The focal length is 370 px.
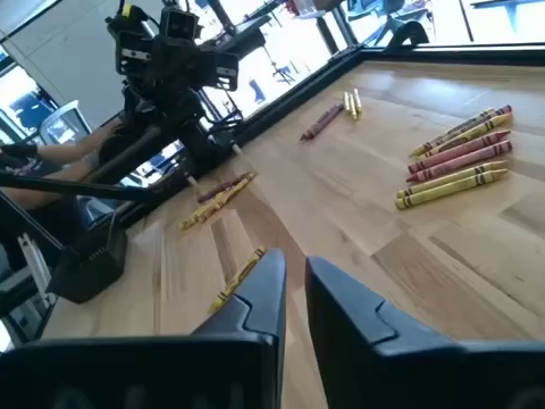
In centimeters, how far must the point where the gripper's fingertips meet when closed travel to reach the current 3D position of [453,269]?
19.4

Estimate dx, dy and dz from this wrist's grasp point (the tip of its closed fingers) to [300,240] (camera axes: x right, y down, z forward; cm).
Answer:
(2.0, 1.9, 27.8)

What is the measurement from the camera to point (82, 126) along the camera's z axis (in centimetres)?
222.9

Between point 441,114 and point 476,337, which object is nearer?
point 476,337

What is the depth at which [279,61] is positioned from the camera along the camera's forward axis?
3085 millimetres

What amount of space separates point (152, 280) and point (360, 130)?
0.351 metres

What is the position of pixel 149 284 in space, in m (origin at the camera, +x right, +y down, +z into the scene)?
(-0.167, 0.108, 0.496)

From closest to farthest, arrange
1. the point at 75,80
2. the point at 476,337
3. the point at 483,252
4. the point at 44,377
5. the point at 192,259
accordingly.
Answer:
the point at 44,377 < the point at 476,337 < the point at 483,252 < the point at 192,259 < the point at 75,80

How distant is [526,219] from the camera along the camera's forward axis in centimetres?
25.9

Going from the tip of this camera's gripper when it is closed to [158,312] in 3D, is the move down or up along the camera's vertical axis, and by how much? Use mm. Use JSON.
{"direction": "down", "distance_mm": 107}

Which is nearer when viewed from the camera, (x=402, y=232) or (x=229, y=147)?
(x=402, y=232)

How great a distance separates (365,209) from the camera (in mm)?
367

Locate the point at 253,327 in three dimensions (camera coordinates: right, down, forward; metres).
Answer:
(-0.003, 0.021, 0.063)

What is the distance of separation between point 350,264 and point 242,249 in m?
0.154

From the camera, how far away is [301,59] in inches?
122.69

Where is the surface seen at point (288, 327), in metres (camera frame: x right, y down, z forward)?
(0.013, 0.101, 0.301)

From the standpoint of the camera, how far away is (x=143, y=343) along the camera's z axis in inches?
1.45

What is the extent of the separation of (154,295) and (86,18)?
3.024 metres

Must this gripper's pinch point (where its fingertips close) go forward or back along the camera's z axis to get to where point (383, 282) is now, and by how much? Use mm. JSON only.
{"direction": "forward", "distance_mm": 176}

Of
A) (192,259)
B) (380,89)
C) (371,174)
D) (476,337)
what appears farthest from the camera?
(380,89)

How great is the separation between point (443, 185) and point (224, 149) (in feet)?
1.584

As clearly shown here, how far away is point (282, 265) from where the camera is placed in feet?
0.312

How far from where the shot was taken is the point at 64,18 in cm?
273.7

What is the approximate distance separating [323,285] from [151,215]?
0.689 metres

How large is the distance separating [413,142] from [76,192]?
1.921ft

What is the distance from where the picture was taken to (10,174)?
2.090 ft

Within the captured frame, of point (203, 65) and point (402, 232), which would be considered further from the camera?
point (203, 65)
